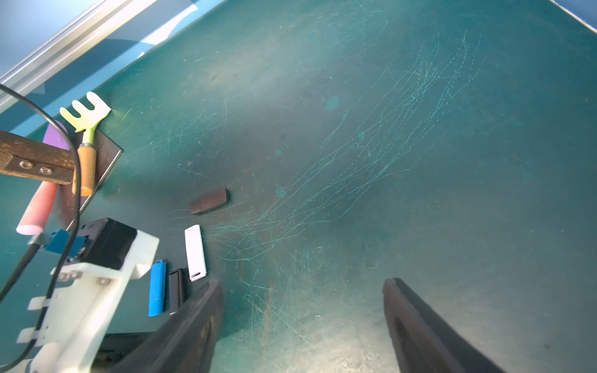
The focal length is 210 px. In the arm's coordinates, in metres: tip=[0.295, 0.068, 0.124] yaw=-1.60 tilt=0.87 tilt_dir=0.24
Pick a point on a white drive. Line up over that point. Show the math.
White drive: pixel (196, 255)
Where the gripper would land: (335, 280)
Error right in the image ~ -0.165 m
Error up in the image ~ 0.021 m
Image right, in the arm's axes = (cos(yaw), sin(yaw)) = (cos(-1.60), sin(-1.60)) = (-0.029, -1.000)
Image up, in the arm's axes = (-sin(yaw), cos(yaw)) = (1.000, -0.029)
Move = error right * image right + error up * image up = -0.165 * (-0.029, -1.000) + 0.021 * (1.000, -0.029) = (0.026, 0.164) m
Goal = tip + move = (0.295, 0.068) + (0.026, 0.164) = (0.321, 0.232) m
Length of the move = sqrt(0.026**2 + 0.164**2) = 0.166 m
Lined up before the move (within 0.02 m)? 0.166 >= 0.02, so no
